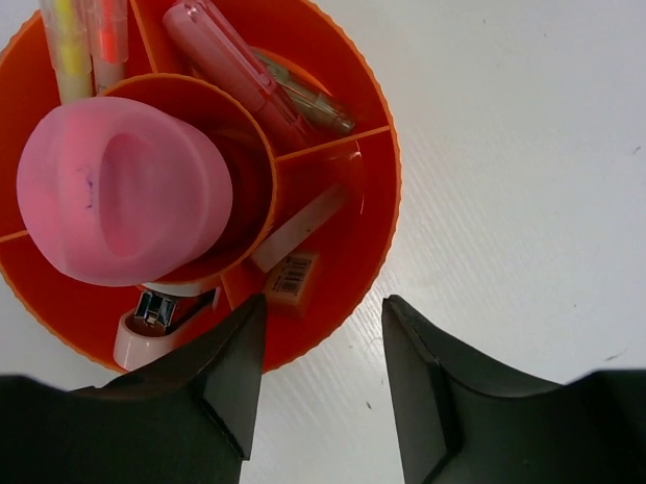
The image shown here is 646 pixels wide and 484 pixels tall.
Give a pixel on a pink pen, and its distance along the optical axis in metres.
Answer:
[231,62], 0.155 metres

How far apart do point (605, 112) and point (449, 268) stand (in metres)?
0.13

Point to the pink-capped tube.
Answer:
(121, 188)

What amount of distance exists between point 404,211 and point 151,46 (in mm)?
157

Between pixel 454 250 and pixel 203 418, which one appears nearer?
pixel 203 418

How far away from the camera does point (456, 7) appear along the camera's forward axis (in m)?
0.23

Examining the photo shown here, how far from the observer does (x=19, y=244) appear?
0.15m

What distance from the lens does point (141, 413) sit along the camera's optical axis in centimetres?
4.9

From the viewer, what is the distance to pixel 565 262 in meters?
0.25

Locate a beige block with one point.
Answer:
(291, 280)

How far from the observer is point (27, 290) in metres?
0.15

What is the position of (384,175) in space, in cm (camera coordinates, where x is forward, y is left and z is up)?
(16.3, -2.5, 2.7)

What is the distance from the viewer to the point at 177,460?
63mm

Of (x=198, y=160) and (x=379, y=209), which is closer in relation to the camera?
(x=198, y=160)

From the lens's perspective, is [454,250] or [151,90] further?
[454,250]

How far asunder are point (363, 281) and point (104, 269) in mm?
97

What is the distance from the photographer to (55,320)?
5.99 inches

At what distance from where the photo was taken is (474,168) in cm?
24.2

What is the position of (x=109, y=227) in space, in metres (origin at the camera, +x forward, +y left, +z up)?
(0.082, 0.043, 0.003)

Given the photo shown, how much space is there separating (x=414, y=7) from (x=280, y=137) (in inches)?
4.97
